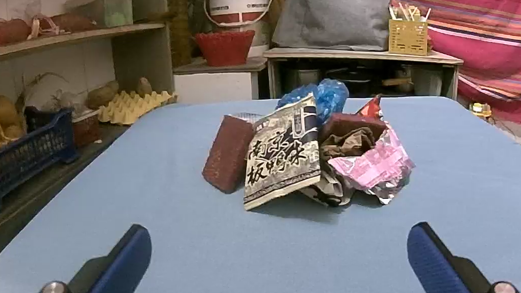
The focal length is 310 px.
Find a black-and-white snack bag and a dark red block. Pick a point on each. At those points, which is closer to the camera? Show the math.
Black-and-white snack bag: pixel (283, 153), depth ≈ 31.4 cm
Dark red block: pixel (225, 153), depth ≈ 37.1 cm
Comparison: 31.4 < 37.1
Closer: black-and-white snack bag
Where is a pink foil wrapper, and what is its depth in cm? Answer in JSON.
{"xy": [370, 165], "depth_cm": 31.2}
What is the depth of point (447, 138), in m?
0.468
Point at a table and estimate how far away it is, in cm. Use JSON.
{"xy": [277, 282], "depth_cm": 22.9}
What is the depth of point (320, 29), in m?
1.220
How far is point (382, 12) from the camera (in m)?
1.107
